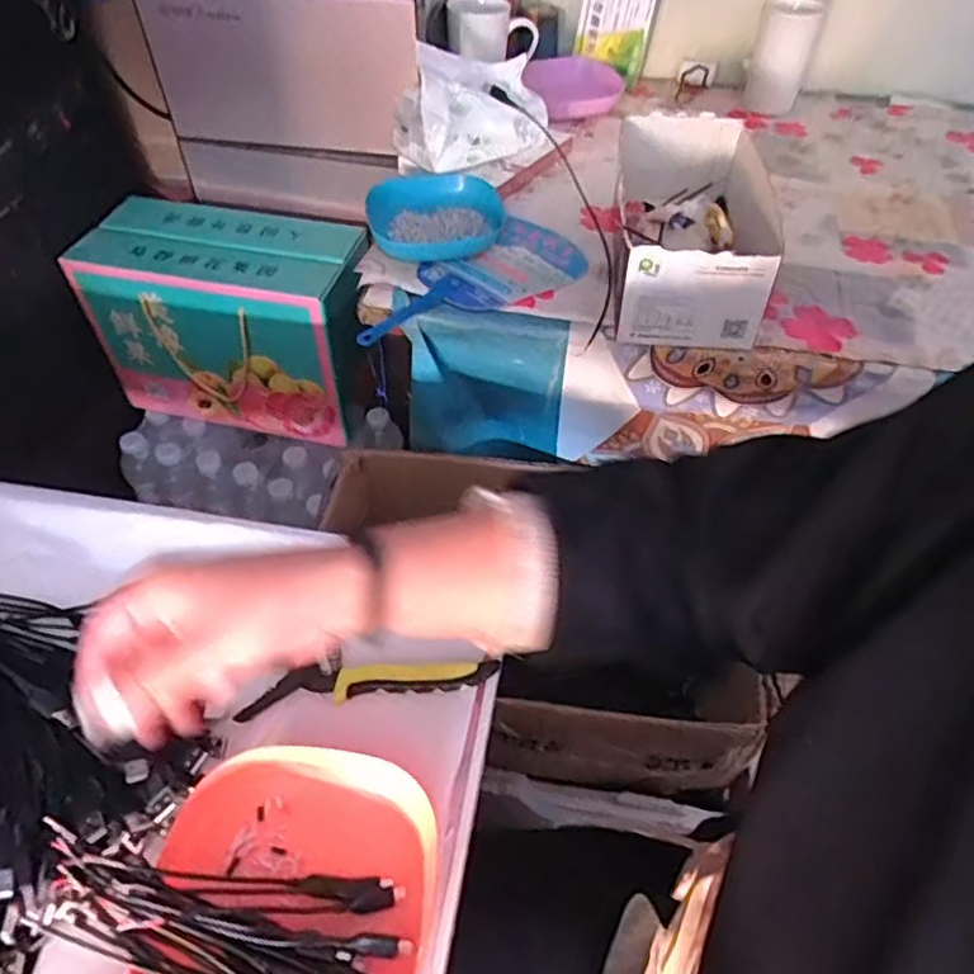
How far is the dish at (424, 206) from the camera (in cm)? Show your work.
Endpoints: (366, 222), (505, 213)
True size ~ 14.7 cm
Size in pixels = sqrt((505 - 366)**2 + (222 - 213)**2) = 139 px
Focal length ~ 710 px
Distance from the camera = focal length * true size / size in pixels = 710 * 14.7 / 139 = 75.1 cm
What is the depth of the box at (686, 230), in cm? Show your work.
Endpoints: (701, 113), (701, 348)
True size ~ 22.5 cm
Size in pixels = 348 - 113 = 235 px
Distance from the camera = focal length * true size / size in pixels = 710 * 22.5 / 235 = 68.0 cm
